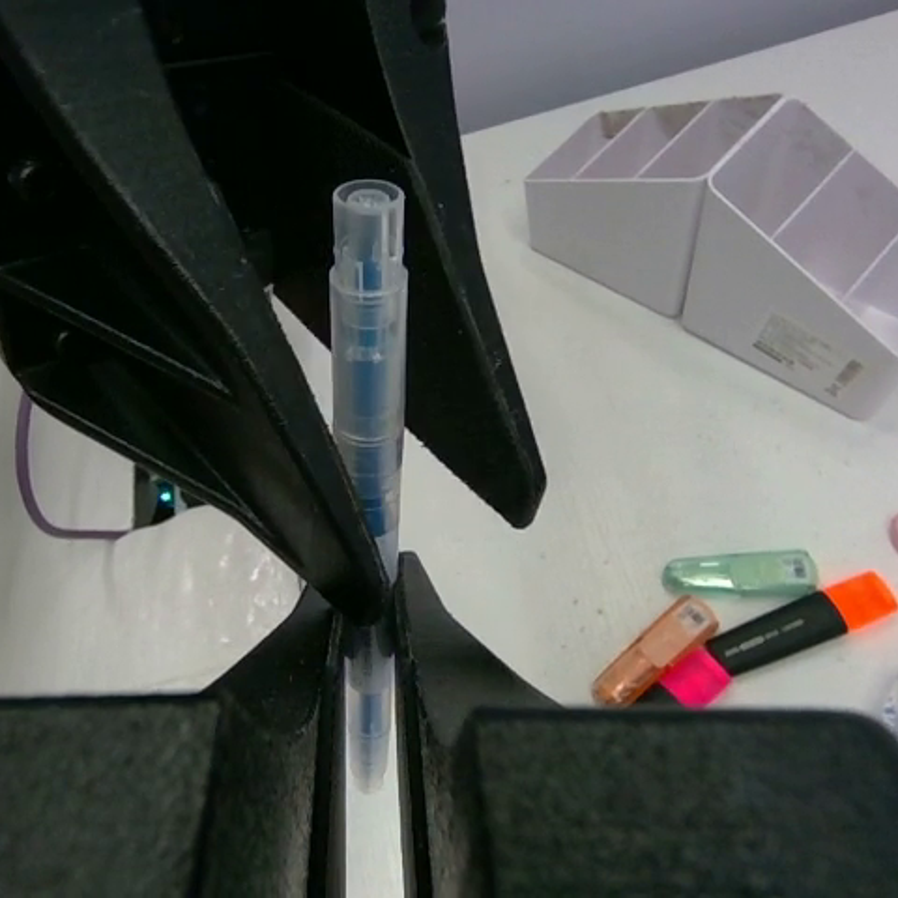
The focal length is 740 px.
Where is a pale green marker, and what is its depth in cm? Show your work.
Pixel: (784, 575)
Edges: (663, 573), (816, 573)
Span in the image = 816 − 663 = 153 px
True span ≈ 8.6 cm
Distance = focal length × true span / span in the image = 740 × 8.6 / 153 = 41.6 cm
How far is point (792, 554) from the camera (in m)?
0.437
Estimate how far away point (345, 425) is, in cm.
10.3
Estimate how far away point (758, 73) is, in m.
0.669
